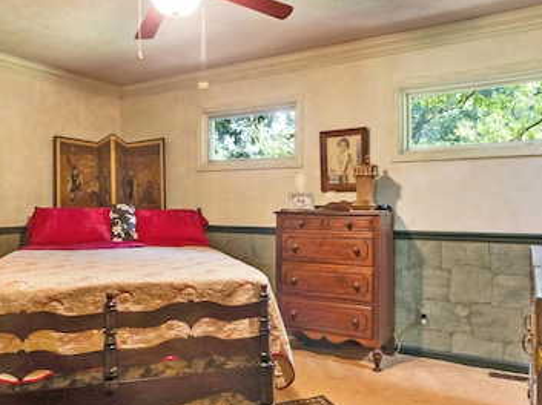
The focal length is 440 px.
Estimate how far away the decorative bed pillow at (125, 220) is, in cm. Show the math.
Opposite edges: (123, 203), (123, 242)
True size ≈ 37.8 cm
Size in the image = 242 − 203 = 39 px
Depth = focal length × true size ÷ size in the image = 440 × 37.8 ÷ 39 = 426.5 cm
